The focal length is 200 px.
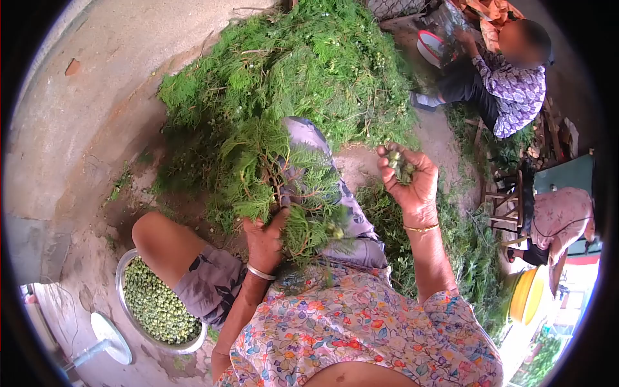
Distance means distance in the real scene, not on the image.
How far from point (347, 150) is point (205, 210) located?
62.3cm

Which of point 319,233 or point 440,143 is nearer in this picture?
point 319,233

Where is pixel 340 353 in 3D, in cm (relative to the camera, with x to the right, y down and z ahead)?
(3.8, 17.4, 15.9)

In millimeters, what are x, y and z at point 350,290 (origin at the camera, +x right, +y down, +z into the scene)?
(65, 140, 254)

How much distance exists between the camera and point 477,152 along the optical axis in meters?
0.91

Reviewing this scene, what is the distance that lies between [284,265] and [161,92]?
762 millimetres

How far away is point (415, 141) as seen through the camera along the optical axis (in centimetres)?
83.9

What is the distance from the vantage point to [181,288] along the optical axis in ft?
0.94

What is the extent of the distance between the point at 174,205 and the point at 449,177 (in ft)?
4.39

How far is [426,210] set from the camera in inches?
10.67

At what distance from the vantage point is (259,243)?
294 mm

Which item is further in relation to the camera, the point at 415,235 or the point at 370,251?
the point at 370,251

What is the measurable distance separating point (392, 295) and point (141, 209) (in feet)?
3.21

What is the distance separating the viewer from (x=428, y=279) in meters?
0.28

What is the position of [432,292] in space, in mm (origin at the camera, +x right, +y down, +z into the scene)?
(234, 184, 275)

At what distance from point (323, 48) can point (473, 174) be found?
1.10 metres

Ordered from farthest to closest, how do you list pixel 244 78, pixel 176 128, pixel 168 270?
pixel 176 128, pixel 244 78, pixel 168 270

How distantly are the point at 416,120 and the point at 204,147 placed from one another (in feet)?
3.35

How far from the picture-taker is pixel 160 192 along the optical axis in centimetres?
69.2

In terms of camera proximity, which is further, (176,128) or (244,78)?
(176,128)

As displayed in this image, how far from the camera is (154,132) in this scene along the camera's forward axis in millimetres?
702

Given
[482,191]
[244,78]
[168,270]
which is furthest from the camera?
[482,191]

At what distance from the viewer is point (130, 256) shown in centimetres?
52.5
